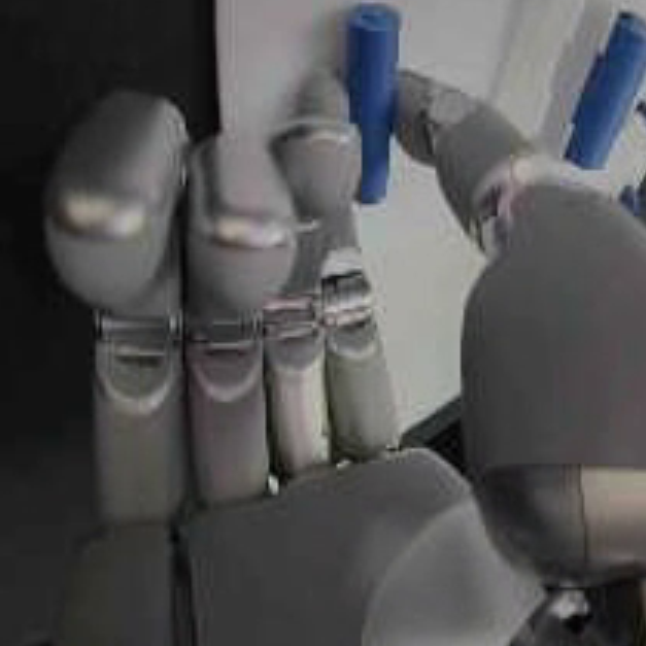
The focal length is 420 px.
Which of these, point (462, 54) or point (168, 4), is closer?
point (168, 4)

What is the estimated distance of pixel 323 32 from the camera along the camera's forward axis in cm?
9.9

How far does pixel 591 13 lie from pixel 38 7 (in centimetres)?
19.8

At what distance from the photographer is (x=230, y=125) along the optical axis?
107 mm

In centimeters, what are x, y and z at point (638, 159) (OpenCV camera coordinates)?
(25.7, -9.8, 26.2)

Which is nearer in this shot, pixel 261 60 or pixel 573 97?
pixel 261 60

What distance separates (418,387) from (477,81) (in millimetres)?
206

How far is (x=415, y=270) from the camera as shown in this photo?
7.66 inches

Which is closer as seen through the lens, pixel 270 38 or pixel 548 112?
pixel 270 38

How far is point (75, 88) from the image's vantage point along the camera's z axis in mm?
88

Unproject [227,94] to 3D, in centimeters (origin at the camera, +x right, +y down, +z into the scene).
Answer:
(-2.6, -4.6, 10.1)

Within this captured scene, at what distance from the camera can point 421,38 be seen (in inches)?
4.40

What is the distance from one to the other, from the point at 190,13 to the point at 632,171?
0.344 m

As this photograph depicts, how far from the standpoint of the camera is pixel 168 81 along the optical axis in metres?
0.097

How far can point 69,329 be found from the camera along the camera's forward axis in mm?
134

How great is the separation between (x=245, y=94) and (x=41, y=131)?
55 mm

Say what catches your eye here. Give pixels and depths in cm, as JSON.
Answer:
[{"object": "small blue peg", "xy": [372, 94], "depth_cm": 10.6}]

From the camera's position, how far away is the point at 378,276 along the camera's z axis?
18.4 centimetres
